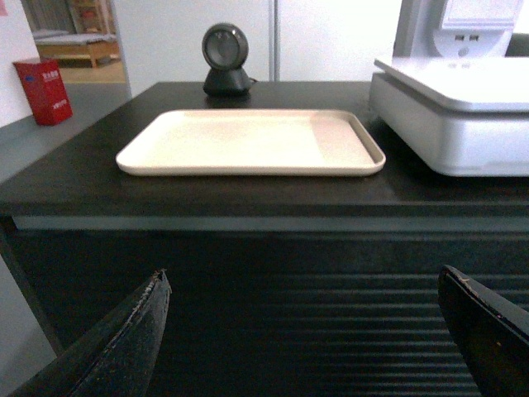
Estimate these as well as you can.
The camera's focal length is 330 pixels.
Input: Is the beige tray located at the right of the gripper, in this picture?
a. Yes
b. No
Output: b
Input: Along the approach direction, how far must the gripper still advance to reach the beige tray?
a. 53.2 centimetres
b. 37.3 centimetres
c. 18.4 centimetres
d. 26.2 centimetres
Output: b
